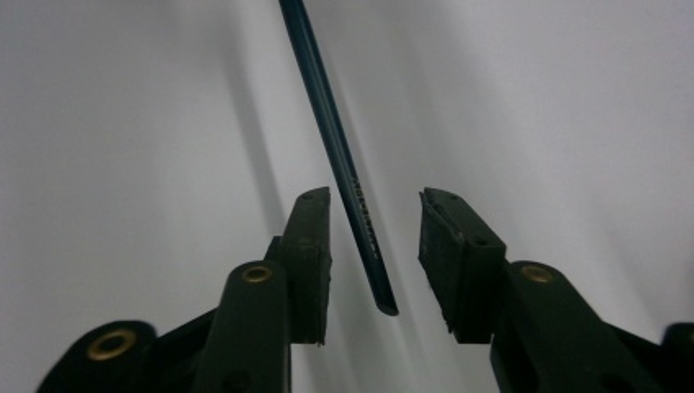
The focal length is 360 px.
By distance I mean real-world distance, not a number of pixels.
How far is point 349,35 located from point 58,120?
0.13 meters

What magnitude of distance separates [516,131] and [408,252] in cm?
8.1

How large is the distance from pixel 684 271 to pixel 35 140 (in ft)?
0.91

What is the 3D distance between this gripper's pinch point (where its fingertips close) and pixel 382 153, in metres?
0.05

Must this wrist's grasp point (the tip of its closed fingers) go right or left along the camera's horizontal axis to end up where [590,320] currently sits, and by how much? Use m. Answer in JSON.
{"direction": "right", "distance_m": 0.031}

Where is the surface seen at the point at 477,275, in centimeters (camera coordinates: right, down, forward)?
(2.7, 1.7, 7.4)

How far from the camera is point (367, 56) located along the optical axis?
6.81 inches

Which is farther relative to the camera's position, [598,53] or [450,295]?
[598,53]

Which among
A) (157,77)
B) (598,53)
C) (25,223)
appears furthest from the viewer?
(598,53)

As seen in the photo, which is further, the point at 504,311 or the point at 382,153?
the point at 382,153

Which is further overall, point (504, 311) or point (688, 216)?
point (688, 216)

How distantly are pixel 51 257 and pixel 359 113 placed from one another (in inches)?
5.17

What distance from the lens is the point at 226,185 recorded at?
0.14 metres

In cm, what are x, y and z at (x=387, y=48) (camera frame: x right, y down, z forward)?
(2.0, -7.3, 17.6)

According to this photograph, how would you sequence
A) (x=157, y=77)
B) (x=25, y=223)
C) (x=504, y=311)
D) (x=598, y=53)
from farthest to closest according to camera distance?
(x=598, y=53)
(x=157, y=77)
(x=25, y=223)
(x=504, y=311)

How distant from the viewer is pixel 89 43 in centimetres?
15.8

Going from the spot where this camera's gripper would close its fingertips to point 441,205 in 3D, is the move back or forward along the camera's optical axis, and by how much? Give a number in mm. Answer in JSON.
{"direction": "back", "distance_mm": 22}

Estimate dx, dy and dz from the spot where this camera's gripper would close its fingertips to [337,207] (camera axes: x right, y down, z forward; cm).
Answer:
(-1.2, -0.2, 3.4)

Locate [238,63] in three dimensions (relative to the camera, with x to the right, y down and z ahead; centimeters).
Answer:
(-5.0, -6.1, 16.4)

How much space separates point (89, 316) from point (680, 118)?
27.9 cm

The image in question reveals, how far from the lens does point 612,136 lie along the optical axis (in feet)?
0.57

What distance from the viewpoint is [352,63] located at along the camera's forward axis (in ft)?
0.56

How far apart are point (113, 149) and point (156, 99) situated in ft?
0.09

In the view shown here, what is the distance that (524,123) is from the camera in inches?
6.68

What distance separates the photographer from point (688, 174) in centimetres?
17.0

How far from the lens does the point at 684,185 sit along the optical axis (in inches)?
6.59

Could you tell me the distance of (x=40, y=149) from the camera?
0.459ft
